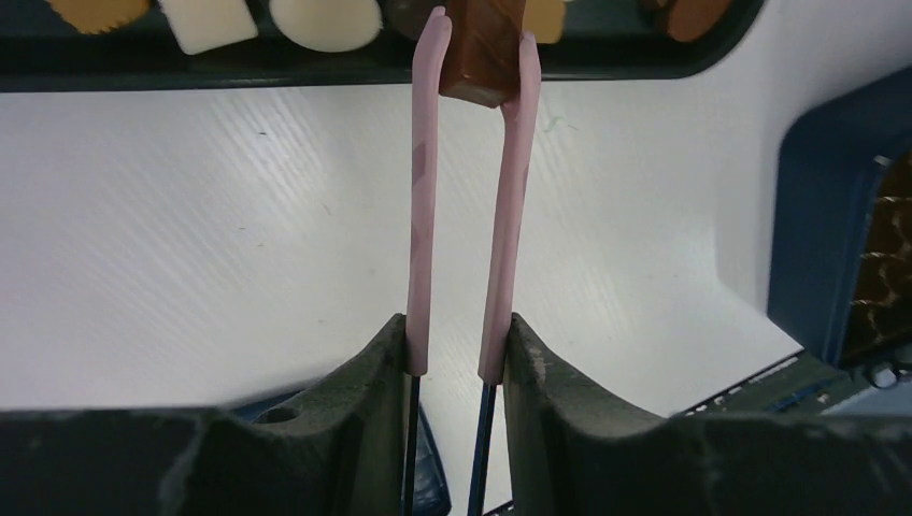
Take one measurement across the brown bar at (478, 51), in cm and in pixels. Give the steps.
Real size ≈ 1.9 cm
Opposite edges: (447, 49), (517, 54)
Size in pixels = sqrt((517 - 447)^2 + (54 - 49)^2) = 70 px
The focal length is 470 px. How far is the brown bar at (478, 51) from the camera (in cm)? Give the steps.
Depth = focal length * real size / size in pixels = 470 * 1.9 / 70 = 12.8 cm
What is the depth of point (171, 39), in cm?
17.6
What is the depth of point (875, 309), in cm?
33.1
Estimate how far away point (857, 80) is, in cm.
27.0
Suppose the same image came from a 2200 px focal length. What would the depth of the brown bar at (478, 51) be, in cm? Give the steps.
Depth = focal length * real size / size in pixels = 2200 * 1.9 / 70 = 59.7 cm
